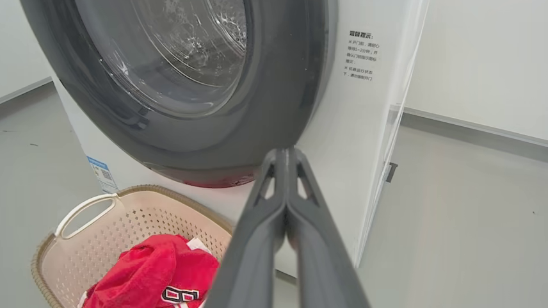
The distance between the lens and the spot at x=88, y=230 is 21.4 inches.
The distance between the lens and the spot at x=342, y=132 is 14.4 inches.
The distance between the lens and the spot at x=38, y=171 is 35.4 inches.
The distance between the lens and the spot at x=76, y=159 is 37.1 inches.
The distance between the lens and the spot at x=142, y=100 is 18.0 inches.
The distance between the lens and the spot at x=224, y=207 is 21.2 inches.
